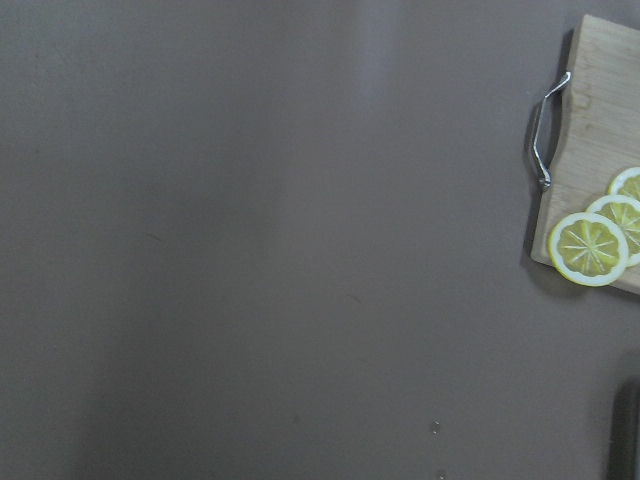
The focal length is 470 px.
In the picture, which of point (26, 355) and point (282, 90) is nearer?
point (26, 355)

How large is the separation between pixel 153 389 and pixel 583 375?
1.065ft

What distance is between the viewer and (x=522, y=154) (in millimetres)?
402

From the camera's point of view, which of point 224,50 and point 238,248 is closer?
point 238,248

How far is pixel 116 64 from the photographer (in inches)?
16.41

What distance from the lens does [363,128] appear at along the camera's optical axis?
0.403 meters

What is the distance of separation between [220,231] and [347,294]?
0.376ft

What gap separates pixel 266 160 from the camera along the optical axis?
0.394 metres

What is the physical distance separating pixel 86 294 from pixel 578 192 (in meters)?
0.407

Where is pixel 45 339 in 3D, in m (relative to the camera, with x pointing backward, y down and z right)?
(-0.354, 0.074, -0.210)

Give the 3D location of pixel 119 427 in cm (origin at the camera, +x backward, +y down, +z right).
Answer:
(-33.8, 13.5, -14.6)

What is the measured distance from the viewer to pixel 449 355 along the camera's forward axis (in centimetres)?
35.5

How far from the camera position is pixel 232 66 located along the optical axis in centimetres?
41.7

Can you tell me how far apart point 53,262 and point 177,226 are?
10.1cm

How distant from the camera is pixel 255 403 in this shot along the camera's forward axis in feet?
1.128

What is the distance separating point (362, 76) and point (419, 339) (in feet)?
0.767

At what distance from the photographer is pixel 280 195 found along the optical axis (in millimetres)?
386

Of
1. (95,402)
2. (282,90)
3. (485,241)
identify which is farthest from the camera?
(282,90)

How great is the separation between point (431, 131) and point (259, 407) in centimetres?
26.7

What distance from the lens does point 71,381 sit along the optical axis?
346mm

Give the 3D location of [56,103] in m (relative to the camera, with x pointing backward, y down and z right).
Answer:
(-0.406, -0.122, -0.231)

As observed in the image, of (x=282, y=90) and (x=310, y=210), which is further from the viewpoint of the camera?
(x=282, y=90)

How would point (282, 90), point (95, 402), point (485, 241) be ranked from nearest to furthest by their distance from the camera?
point (95, 402), point (485, 241), point (282, 90)
